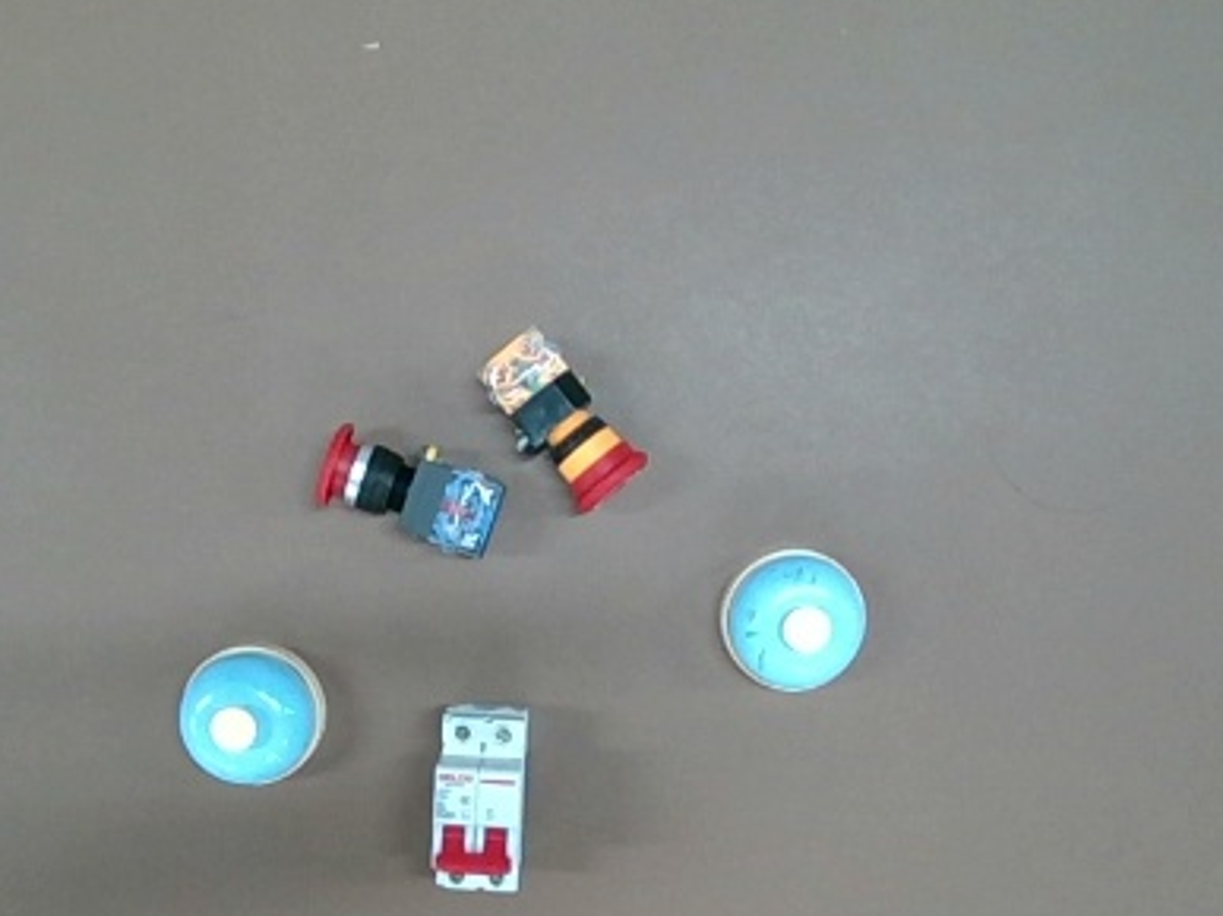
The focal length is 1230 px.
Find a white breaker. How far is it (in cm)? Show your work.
Pixel: (478, 778)
Edge pixels: (474, 890), (485, 704)
Apparent size = sqrt((485 - 474)**2 + (890 - 704)**2) = 186 px
Physical size ~ 7.9 cm
Distance from the camera = focal length * physical size / apparent size = 1230 * 7.9 / 186 = 52.2 cm
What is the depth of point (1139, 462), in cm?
55.0
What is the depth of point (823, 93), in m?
0.527
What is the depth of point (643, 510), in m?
0.552
